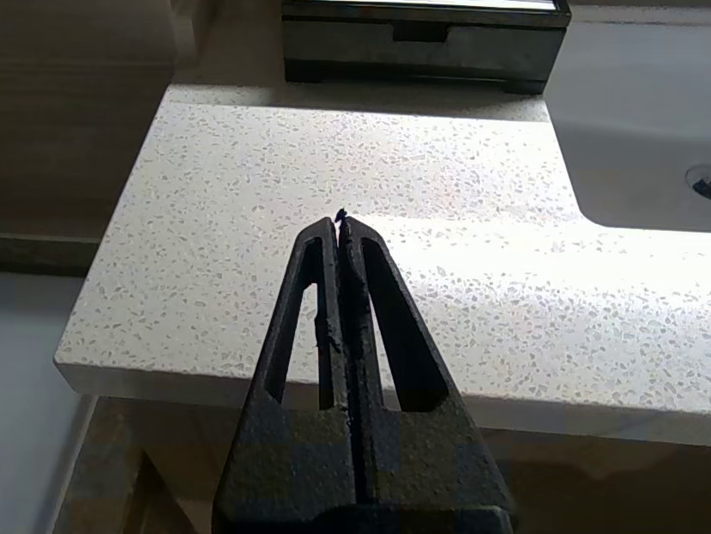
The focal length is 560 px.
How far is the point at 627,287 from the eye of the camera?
350 millimetres

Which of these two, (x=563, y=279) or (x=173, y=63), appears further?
(x=173, y=63)

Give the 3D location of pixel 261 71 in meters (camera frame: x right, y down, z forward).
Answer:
(-0.084, -0.172, 0.482)

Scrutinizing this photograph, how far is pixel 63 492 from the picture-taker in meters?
0.482

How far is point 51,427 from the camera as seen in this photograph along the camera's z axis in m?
0.520

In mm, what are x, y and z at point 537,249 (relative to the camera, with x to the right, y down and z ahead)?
(114, -11, 368)

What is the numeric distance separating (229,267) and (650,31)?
50.4cm

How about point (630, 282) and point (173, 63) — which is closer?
point (630, 282)

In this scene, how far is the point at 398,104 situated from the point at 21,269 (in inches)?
19.65

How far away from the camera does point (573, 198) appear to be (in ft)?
1.310

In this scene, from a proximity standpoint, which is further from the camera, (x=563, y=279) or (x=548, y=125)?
(x=548, y=125)

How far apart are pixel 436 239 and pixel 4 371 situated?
0.483 m

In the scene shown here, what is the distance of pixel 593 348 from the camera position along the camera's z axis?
322 mm

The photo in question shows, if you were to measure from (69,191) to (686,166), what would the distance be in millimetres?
681

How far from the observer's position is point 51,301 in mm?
612

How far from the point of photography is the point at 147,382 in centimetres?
31.1

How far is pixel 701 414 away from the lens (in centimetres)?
30.1
